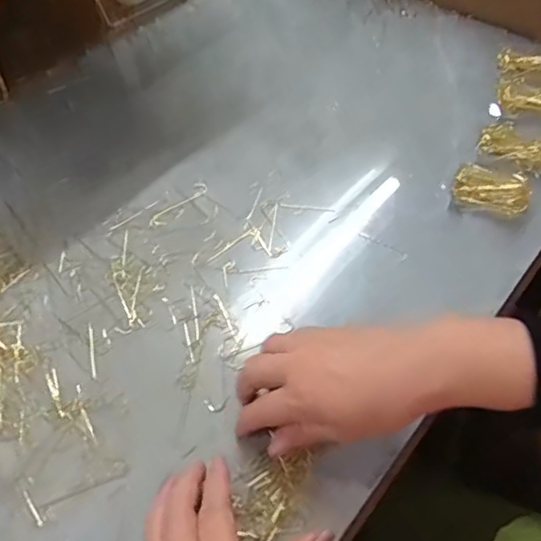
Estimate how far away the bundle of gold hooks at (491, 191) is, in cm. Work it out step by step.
Endpoints: (452, 183), (530, 201)
Actual size ≈ 7.6 cm
Apparent size = √((530 - 452)² + (201 - 183)²) = 80 px
Focal length ≈ 580 px
Distance = focal length · actual size / apparent size = 580 · 7.6 / 80 = 55.1 cm
